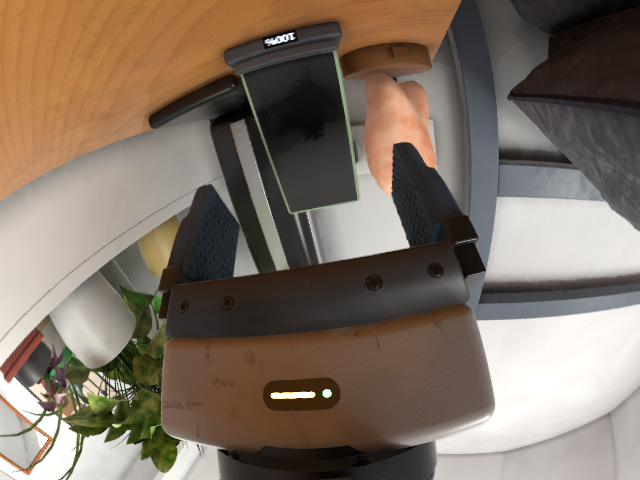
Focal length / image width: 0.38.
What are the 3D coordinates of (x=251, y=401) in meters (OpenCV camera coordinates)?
(-0.017, 0.040, 0.050)

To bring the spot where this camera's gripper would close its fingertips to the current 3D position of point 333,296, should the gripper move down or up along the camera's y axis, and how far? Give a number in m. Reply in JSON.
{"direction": "down", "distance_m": 0.043}

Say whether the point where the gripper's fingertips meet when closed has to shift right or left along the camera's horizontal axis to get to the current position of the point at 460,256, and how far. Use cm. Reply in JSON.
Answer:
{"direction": "right", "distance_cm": 5.3}

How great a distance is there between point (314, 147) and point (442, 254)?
14.7 cm

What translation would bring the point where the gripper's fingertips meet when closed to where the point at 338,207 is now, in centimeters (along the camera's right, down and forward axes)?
(4.3, -3.4, 33.0)

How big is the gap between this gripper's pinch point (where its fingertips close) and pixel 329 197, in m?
0.092

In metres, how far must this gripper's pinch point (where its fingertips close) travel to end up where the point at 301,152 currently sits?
0.071

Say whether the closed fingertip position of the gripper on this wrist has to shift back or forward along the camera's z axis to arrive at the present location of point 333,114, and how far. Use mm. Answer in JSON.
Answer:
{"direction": "forward", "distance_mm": 35}

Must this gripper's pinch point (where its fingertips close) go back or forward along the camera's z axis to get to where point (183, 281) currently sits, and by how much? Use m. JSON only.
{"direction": "back", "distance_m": 0.041}

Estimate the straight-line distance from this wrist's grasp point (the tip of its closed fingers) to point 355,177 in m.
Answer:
0.090

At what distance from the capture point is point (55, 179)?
0.551 feet

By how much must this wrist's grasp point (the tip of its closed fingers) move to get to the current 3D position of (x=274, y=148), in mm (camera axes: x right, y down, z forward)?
(-28, -44, 52)

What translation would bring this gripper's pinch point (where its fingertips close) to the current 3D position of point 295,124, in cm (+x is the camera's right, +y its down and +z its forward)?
(-1.1, -5.8, 3.9)

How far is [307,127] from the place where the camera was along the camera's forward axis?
0.170 m

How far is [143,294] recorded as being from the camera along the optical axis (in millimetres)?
380

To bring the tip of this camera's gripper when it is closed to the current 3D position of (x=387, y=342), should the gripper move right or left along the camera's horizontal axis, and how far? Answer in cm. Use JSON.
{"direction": "right", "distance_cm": 2.4}

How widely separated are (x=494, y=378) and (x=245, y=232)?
0.852 metres

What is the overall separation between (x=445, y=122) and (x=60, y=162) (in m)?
0.529

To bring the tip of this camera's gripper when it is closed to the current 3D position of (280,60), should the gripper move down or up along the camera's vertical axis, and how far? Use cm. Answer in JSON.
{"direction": "up", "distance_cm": 8.6}

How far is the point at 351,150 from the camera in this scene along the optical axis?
0.186 m
